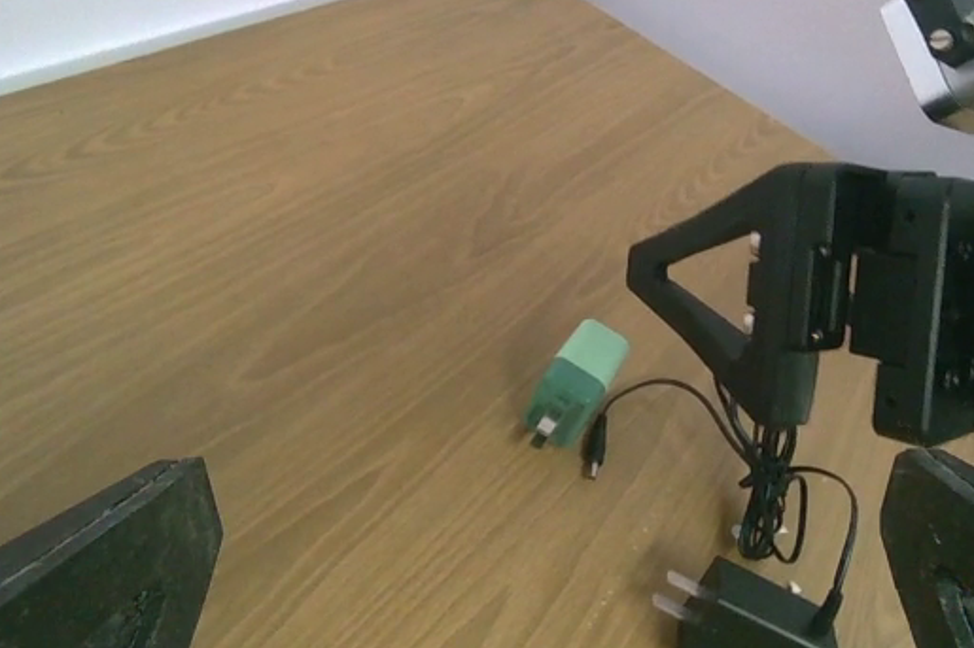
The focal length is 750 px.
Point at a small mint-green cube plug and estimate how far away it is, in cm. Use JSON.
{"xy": [575, 376], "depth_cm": 31.8}
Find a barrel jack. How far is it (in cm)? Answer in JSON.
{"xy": [594, 460], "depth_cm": 33.3}
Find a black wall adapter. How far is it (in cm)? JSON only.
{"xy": [755, 626], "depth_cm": 26.6}
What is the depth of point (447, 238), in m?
0.413
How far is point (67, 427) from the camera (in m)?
0.286
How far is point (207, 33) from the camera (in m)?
0.493
